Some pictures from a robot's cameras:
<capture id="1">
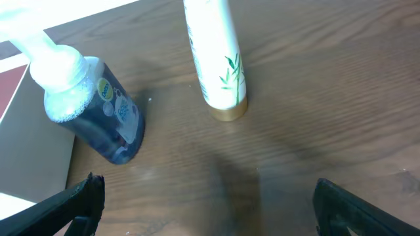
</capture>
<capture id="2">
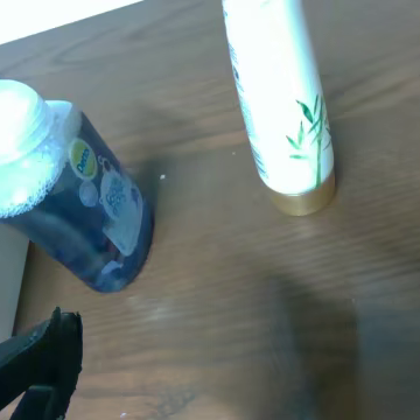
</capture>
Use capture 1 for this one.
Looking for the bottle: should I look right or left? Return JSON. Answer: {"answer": "left"}
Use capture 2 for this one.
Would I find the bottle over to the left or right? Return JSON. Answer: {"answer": "right"}
